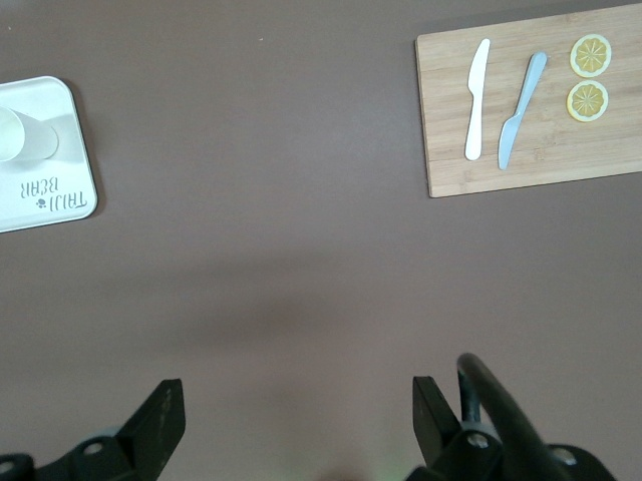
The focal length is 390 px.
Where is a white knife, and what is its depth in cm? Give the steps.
Pixel: (477, 69)
Opposite edges: (471, 159), (481, 42)
Apparent size = √((481 − 471)² + (159 − 42)²) = 117 px
True size ≈ 17.1 cm
Depth = focal length × true size / apparent size = 390 × 17.1 / 117 = 57.0 cm
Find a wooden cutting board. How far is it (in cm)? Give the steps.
Pixel: (556, 149)
Opposite edges: (525, 20), (546, 183)
Apparent size = √((546 − 525)² + (183 − 20)²) = 164 px
True size ≈ 23.9 cm
Depth = focal length × true size / apparent size = 390 × 23.9 / 164 = 56.8 cm
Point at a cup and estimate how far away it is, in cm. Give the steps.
Pixel: (27, 139)
Opposite edges: (29, 116), (29, 159)
Apparent size = 159 − 116 = 43 px
True size ≈ 6.3 cm
Depth = focal length × true size / apparent size = 390 × 6.3 / 43 = 57.1 cm
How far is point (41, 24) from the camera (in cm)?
58.8
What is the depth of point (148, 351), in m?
0.655
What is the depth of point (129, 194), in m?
0.620
